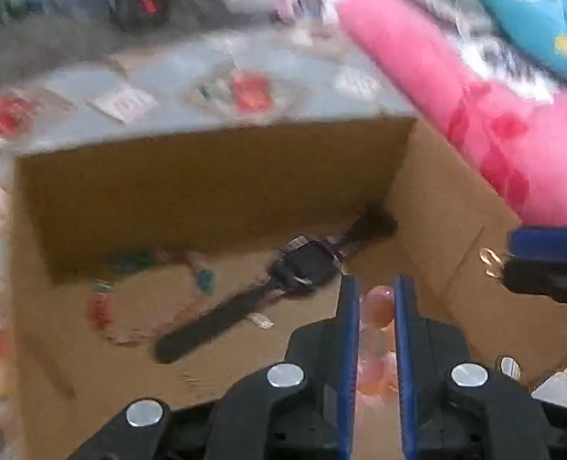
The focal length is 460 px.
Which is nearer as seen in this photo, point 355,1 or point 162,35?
point 355,1

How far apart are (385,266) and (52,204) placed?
0.832ft

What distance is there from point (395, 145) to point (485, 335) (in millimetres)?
161

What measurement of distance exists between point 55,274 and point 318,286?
0.196 metres

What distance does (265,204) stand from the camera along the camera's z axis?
33.7 cm

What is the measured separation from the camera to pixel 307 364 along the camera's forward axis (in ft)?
0.287

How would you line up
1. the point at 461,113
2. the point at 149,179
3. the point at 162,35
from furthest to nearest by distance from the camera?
the point at 162,35
the point at 461,113
the point at 149,179

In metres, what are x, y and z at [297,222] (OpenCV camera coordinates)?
(0.011, -0.006, 0.365)

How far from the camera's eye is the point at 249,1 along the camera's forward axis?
185.1 cm

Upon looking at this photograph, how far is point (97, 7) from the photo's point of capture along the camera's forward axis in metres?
1.664

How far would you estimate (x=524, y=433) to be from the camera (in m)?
0.060

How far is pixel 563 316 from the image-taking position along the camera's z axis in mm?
230

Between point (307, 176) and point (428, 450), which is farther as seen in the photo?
point (307, 176)

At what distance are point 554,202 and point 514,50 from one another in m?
0.419

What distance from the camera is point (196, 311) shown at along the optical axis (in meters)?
0.309

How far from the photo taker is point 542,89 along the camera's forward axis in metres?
0.602

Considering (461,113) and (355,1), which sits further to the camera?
(355,1)

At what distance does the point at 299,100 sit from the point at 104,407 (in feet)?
1.299

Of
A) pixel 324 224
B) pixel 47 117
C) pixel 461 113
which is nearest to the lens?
pixel 324 224

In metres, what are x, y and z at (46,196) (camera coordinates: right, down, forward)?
(-0.151, -0.016, 0.259)

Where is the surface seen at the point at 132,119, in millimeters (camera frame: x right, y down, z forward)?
(-160, -108, 445)

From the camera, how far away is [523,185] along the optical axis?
1.501ft

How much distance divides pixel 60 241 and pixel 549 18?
804mm
